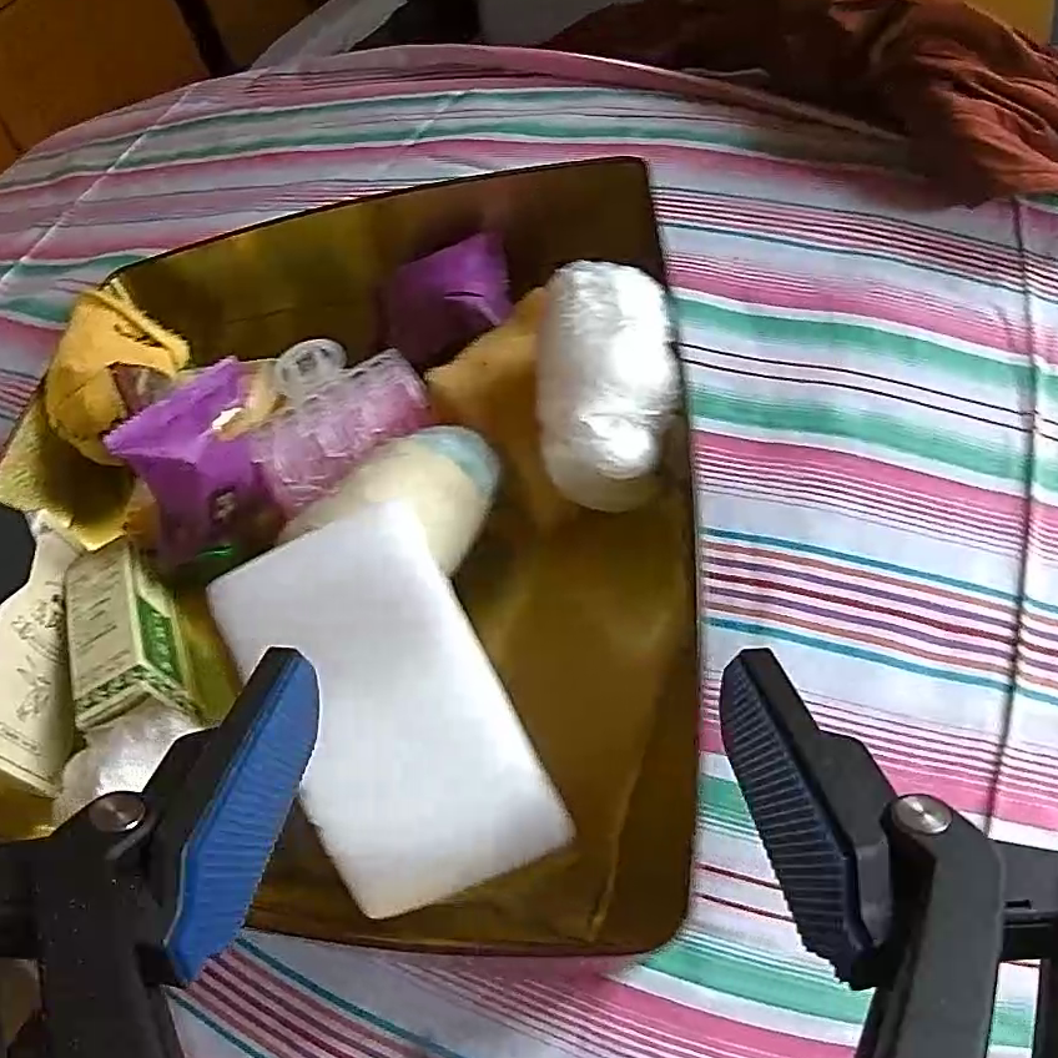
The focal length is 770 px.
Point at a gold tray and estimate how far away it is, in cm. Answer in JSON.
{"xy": [585, 615], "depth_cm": 23.5}
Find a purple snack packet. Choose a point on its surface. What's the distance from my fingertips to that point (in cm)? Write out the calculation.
Where the fingertips would meet: at (522, 665), depth ≈ 12.9 cm
Purple snack packet: at (447, 295), depth ≈ 29.8 cm
Forward = object depth - fingertip depth = 29.8 - 12.9 = 16.9 cm
Right of the fingertips ≈ -2.8 cm
Down from the fingertips ≈ -9.9 cm
Distance = sqrt(forward^2 + right^2 + down^2) = sqrt(16.9^2 + (-2.8)^2 + (-9.9)^2) = 19.8 cm
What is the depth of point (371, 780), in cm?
16.9
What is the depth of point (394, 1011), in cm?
16.9
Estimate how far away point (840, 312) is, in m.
0.285
